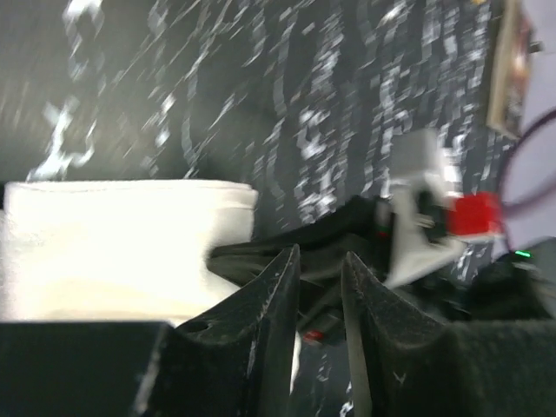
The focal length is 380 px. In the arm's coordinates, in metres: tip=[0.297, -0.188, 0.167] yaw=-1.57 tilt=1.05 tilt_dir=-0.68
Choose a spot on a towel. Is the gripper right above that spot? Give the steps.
Towel: pixel (99, 247)
Where the gripper would land: (166, 222)
Error right in the image ≈ -0.039 m
Error up in the image ≈ -0.010 m
Image right, in the arm's axes = (cos(yaw), sin(yaw)) = (cos(-1.57), sin(-1.57)) = (0.001, -1.000)
Image up, in the arm's axes = (-sin(yaw), cos(yaw)) = (1.000, 0.001)
Move = error right * image right + error up * image up = -0.039 * (0.001, -1.000) + (-0.010) * (1.000, 0.001) = (-0.010, 0.039) m
Goal = tip + move = (0.297, -0.188) + (-0.010, 0.039) = (0.287, -0.149) m
Distance to move = sqrt((-0.010)^2 + 0.039^2) = 0.040 m
Lined up (within 0.02 m)? 0.040 >= 0.02, so no
